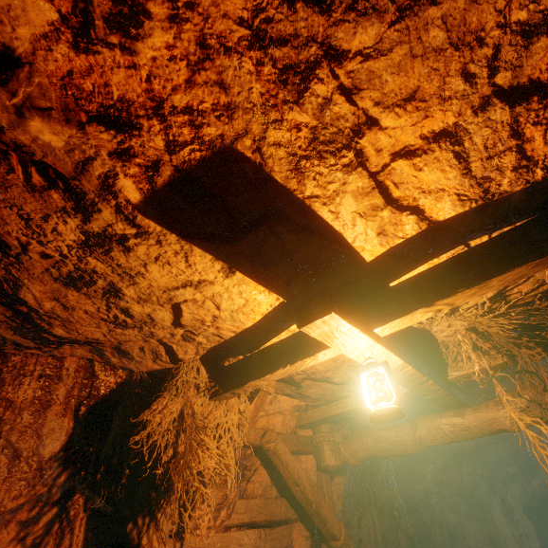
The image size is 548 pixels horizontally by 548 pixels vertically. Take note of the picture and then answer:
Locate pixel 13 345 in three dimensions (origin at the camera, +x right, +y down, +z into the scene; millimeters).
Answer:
(-2138, 587, 2535)

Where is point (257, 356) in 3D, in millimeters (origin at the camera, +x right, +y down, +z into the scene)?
(-156, 778, 2893)

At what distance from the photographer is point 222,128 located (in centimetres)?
132

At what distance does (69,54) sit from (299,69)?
2.68 feet

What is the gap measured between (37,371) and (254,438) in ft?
7.86

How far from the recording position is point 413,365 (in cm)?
276

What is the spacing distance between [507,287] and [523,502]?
15.8 m

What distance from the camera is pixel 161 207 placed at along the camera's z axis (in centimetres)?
167

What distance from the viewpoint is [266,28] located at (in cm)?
106

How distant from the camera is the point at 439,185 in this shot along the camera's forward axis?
1.77 metres

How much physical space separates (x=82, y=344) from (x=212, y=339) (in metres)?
1.15

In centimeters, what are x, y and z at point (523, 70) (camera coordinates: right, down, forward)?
(114, -93, 135)

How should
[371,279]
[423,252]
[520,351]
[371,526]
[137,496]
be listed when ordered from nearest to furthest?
[423,252]
[371,279]
[137,496]
[520,351]
[371,526]

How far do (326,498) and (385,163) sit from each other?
448cm

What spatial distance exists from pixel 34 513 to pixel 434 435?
13.4 ft

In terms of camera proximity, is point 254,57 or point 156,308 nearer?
point 254,57

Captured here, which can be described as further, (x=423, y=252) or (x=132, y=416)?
(x=132, y=416)

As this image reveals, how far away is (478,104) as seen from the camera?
1.45 metres

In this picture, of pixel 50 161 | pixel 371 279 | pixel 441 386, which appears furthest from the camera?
pixel 441 386

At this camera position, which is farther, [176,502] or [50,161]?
[176,502]

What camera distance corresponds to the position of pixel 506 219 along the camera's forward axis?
201 cm

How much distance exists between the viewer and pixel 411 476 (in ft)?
26.1

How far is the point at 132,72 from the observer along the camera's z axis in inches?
44.1
